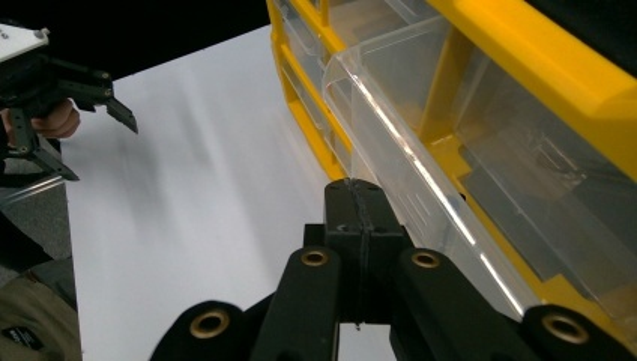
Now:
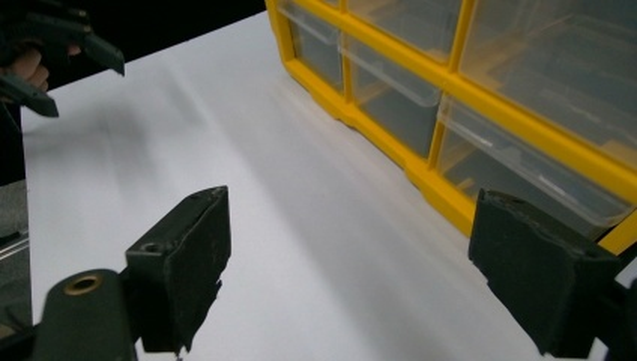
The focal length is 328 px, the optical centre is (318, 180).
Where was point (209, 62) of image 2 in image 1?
[219, 82]
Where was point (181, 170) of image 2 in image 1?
[188, 205]
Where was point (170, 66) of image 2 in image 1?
[183, 82]
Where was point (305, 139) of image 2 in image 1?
[295, 188]
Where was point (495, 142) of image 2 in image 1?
hidden
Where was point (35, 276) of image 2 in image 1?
[74, 289]
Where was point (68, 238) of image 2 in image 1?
[97, 259]
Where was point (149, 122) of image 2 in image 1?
[162, 147]
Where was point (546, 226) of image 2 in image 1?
on the gripper
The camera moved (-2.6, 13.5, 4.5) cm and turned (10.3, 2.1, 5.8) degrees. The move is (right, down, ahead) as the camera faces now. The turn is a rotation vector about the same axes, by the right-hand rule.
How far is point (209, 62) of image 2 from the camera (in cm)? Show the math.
Same point in image 1: (219, 82)
Lens distortion: small
Without the rotation = (219, 82) rotated by (-10.3, -2.1, -5.8) degrees = (203, 153)
Parallax in y = 153 - 62 = 91 px
Pixels from centre = 153 - 180 = -27 px
Depth = (focal length · move down - pixels from centre · move ahead) / parallax = (328 · 13.5 - (-27) · 4.5) / 91 = (4428 - (-121.5)) / 91 = 4549.5 / 91 = 50.0 cm
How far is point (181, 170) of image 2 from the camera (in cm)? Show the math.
Same point in image 1: (188, 205)
Lens distortion: small
Without the rotation = (188, 205) rotated by (-10.3, -2.1, -5.8) degrees = (176, 281)
Parallax in y = 281 - 170 = 111 px
Pixels from centre = 281 - 180 = 101 px
Depth = (focal length · move down - pixels from centre · move ahead) / parallax = (328 · 13.5 - 101 · 4.5) / 111 = (4428 - 454.5) / 111 = 3973.5 / 111 = 35.8 cm
